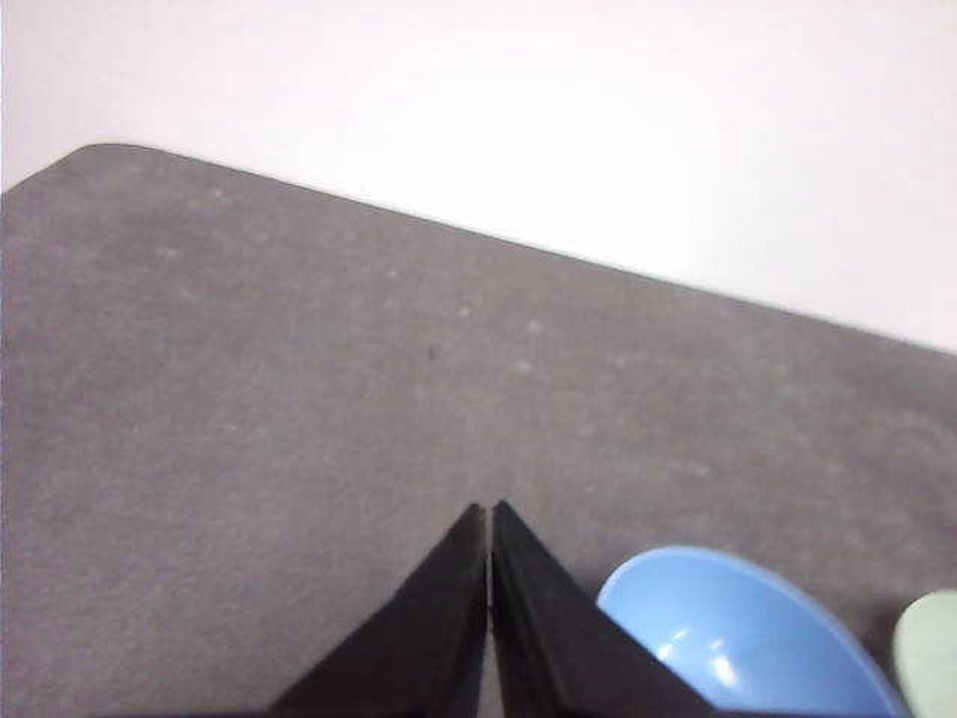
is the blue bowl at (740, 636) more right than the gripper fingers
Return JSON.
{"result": true}

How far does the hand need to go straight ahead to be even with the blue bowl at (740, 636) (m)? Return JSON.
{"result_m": 0.159}

